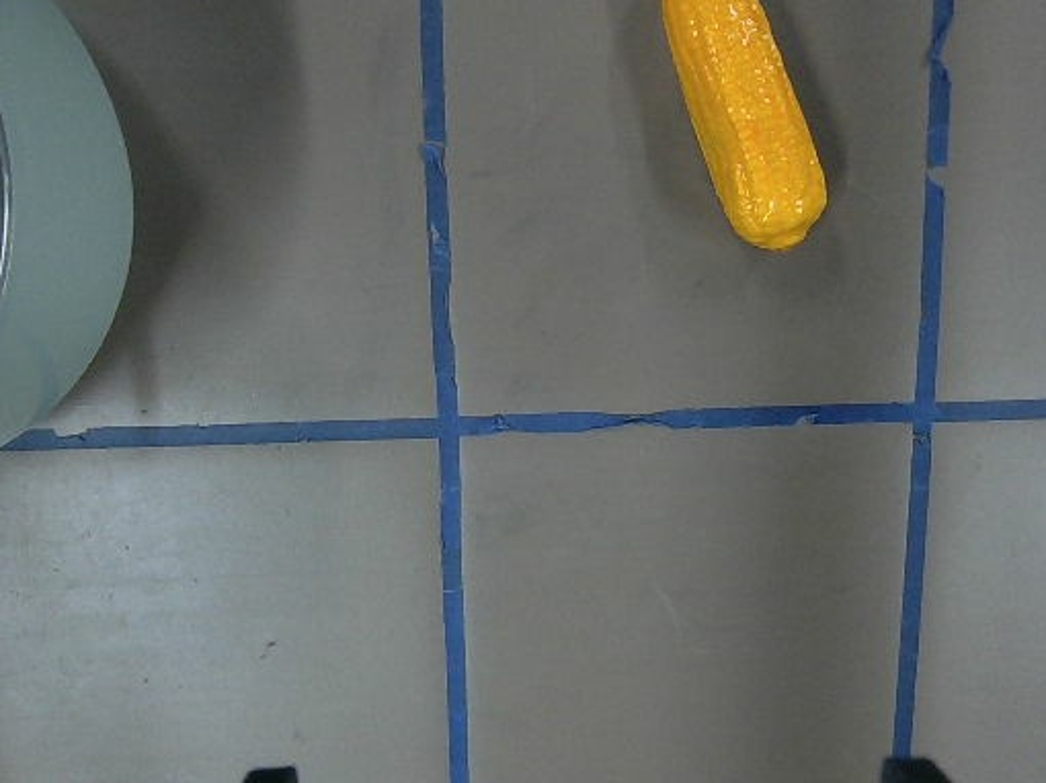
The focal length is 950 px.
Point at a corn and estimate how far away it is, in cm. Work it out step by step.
Position in the image: (757, 144)
Opposite edges: (689, 114), (788, 79)
Size in the image = √((788 - 689)² + (114 - 79)²) = 105 px
Physical size ≈ 4.4 cm
Distance = focal length · physical size / size in the image = 950 · 4.4 / 105 = 39.8 cm
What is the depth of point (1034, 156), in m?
0.451
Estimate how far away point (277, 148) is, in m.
0.437
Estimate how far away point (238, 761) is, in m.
0.493
